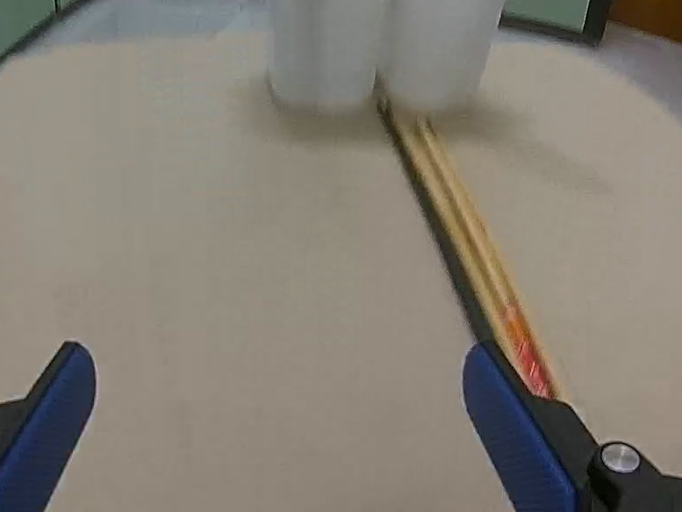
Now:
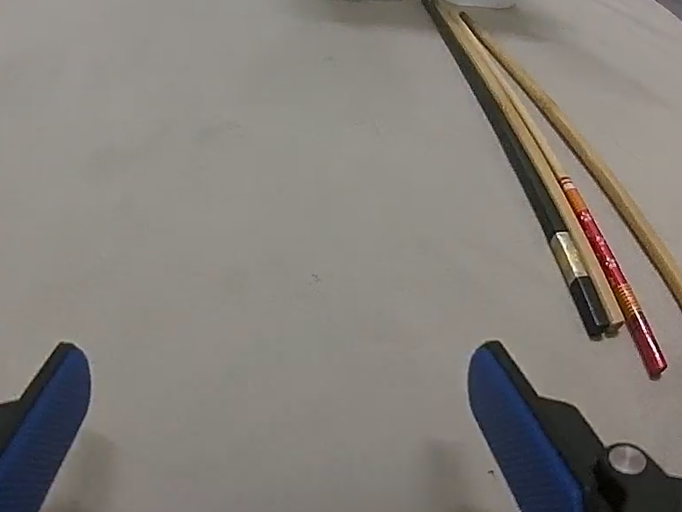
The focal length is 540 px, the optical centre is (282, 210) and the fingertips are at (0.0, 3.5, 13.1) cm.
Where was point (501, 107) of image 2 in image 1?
[448, 230]
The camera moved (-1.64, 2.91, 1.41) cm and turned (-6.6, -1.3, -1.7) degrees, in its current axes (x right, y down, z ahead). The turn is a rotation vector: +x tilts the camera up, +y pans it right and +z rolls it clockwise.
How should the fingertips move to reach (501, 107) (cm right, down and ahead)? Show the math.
Same point in image 1: (448, 230)
Lens distortion: too large to triangulate
Depth ≈ 22.3 cm
Right of the camera ≈ 9.7 cm
Down from the camera ≈ -4.6 cm
Offset = (right, down, depth) - fingertips = (9.7, -4.6, 22.3) - (0.0, 3.5, 13.1) = (9.7, -8.1, 9.2) cm
Would the fingertips close on that exact spot? no
